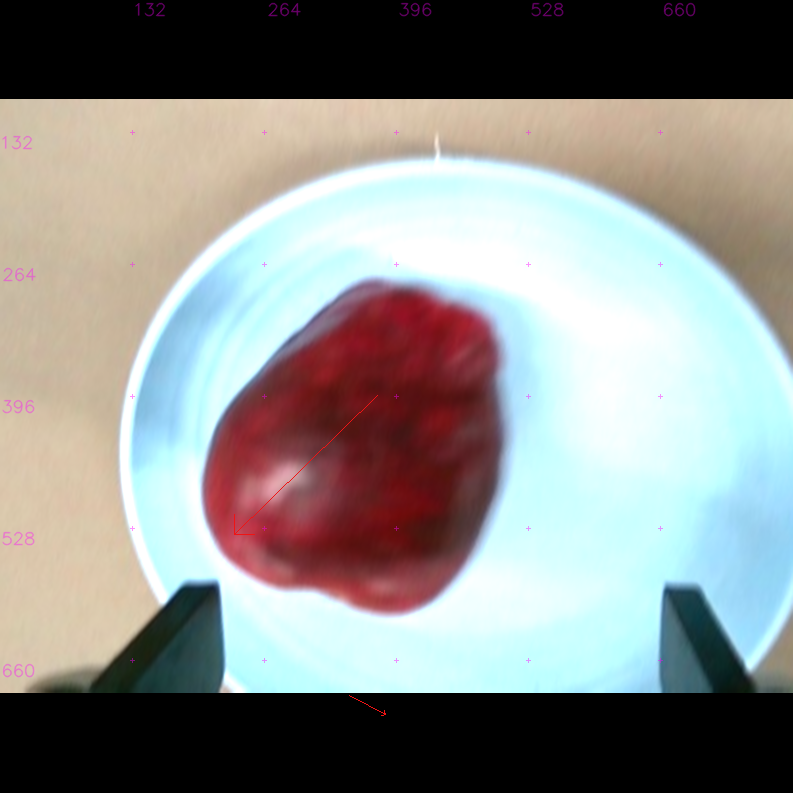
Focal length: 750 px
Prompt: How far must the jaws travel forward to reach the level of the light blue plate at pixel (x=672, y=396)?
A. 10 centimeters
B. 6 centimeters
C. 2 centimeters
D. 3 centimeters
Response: B

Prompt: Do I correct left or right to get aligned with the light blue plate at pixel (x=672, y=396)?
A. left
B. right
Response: B

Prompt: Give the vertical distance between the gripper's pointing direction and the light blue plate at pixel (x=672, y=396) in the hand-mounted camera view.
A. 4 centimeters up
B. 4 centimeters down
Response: A

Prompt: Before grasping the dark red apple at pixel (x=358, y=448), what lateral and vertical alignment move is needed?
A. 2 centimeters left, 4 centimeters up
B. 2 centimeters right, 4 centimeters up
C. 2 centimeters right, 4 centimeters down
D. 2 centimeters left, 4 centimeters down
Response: A

